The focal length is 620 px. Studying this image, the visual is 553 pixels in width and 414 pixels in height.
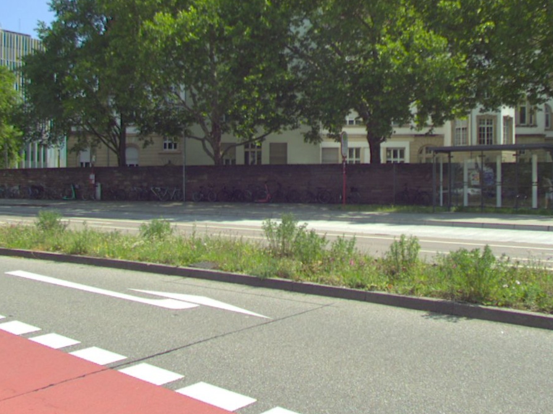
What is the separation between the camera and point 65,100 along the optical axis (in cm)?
3687

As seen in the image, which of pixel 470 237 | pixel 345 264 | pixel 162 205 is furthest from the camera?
pixel 162 205

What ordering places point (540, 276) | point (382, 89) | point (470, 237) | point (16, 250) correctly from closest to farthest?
point (540, 276), point (16, 250), point (470, 237), point (382, 89)

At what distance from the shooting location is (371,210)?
2861 cm

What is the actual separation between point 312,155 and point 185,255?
127ft

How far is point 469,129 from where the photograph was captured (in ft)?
192

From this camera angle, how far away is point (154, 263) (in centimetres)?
927

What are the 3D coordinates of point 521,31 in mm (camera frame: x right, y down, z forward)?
(10161, -7081, 25350)

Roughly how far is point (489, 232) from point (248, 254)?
1157 centimetres

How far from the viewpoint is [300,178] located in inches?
1383

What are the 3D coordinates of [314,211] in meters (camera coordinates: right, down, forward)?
(1.76, 0.16, 28.49)

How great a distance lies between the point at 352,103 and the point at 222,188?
36.5ft

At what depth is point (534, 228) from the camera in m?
18.8

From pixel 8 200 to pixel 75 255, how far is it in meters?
39.7

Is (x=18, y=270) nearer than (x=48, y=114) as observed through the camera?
Yes

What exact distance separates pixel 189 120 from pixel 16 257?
95.5 ft

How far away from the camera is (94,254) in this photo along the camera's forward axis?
10268 mm

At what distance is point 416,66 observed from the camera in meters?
25.5

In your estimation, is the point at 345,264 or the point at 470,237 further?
the point at 470,237

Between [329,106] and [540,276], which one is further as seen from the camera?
[329,106]

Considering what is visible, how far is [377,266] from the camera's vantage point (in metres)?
8.48

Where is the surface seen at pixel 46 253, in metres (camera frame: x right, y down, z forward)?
(-3.90, 0.76, 10.44)

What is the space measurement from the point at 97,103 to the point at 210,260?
33.6m
